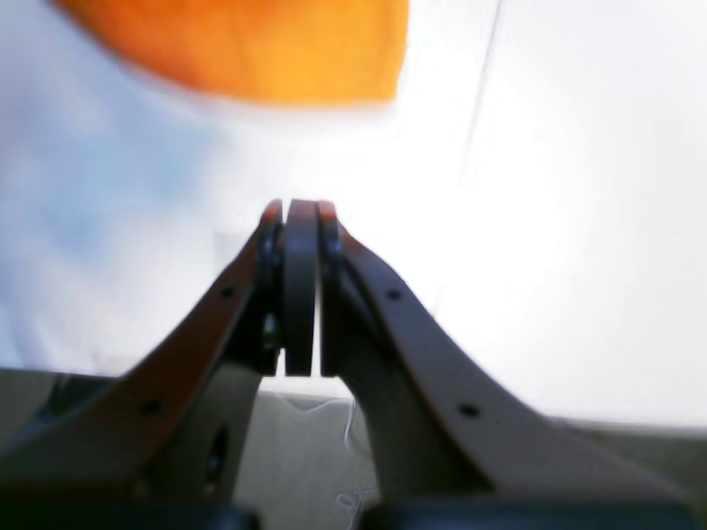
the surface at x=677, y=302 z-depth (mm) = 235
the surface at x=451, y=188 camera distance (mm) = 195
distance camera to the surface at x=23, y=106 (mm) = 156
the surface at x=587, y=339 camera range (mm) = 235
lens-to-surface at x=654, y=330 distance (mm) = 239
